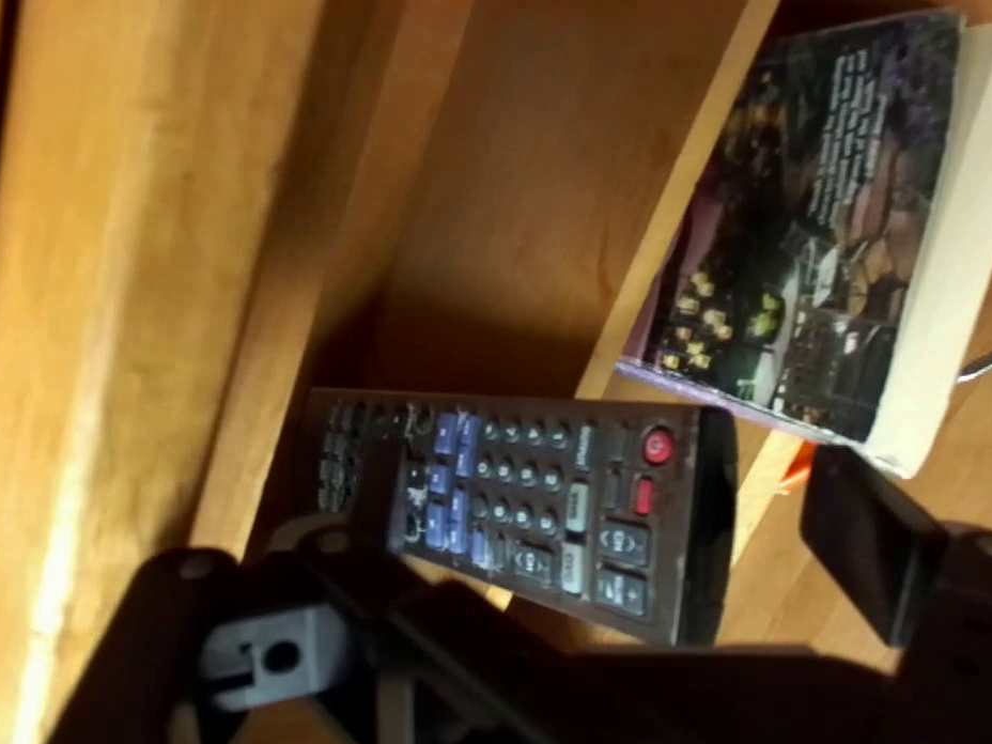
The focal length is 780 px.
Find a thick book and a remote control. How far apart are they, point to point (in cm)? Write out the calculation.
Thick book: at (807, 319), depth ≈ 21.6 cm
Remote control: at (564, 495), depth ≈ 18.4 cm
Difference across the image ≈ 8.4 cm
Depth difference = 21.6 - 18.4 = 3.2 cm
Distance = sqrt(difference across the image^2 + depth difference^2) = sqrt(8.4^2 + 3.2^2) = 9.0 cm
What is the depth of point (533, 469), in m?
0.193
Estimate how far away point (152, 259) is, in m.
0.091
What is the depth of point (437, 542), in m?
0.223
